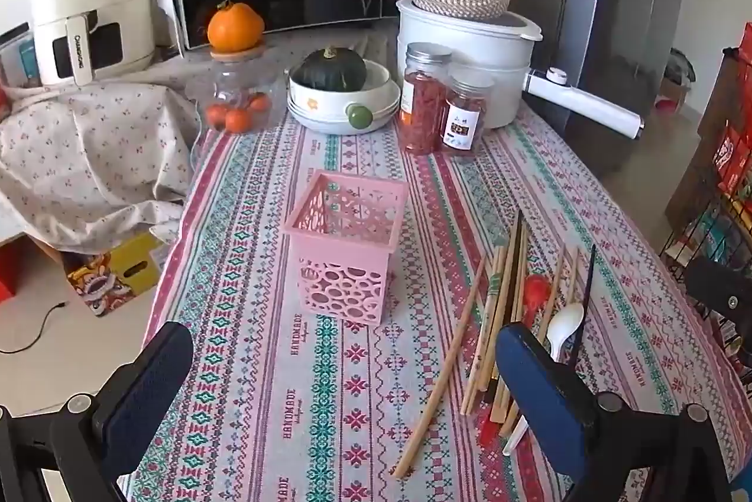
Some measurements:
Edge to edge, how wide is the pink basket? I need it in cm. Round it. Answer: Looks like 7 cm.
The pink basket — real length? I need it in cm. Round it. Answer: 12 cm or so.
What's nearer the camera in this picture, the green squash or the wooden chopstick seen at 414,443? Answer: Closer: the wooden chopstick
